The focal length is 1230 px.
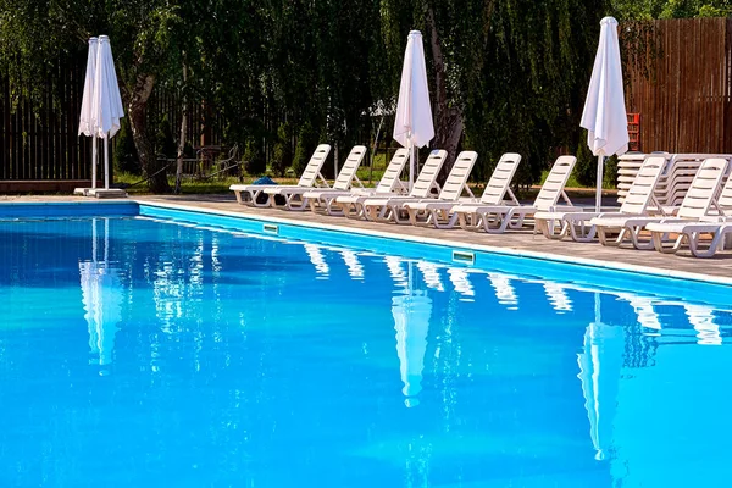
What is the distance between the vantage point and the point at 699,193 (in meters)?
11.8

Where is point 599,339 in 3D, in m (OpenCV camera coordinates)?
(1.53, 0.63, 8.05)

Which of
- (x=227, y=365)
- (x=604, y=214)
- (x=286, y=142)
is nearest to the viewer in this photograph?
(x=227, y=365)

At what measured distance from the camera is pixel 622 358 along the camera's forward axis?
7.39m

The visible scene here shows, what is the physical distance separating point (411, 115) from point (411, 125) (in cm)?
13

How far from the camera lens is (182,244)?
14.2 m

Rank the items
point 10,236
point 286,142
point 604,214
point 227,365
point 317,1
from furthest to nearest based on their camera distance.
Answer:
point 286,142 > point 317,1 > point 10,236 > point 604,214 > point 227,365

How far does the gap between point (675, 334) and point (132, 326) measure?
3.68 metres

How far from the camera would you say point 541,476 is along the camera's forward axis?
16.0 feet

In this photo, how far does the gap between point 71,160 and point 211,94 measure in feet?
9.99

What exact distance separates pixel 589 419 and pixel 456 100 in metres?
12.4

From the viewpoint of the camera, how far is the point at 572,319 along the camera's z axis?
8.89 metres

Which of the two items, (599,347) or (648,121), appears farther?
(648,121)

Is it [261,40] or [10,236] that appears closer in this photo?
[10,236]

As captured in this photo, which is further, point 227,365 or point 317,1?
point 317,1

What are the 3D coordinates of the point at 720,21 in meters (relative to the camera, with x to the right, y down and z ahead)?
(6.04, -3.79, 20.95)

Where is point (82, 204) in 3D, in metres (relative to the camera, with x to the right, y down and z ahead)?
(-4.16, -0.58, 18.05)

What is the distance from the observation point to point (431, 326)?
8602 millimetres

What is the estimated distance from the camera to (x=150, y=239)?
14.8 meters

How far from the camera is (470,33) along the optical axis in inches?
675

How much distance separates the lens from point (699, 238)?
12.8 m

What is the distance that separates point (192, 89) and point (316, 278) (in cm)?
864

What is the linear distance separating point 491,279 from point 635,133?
11954mm
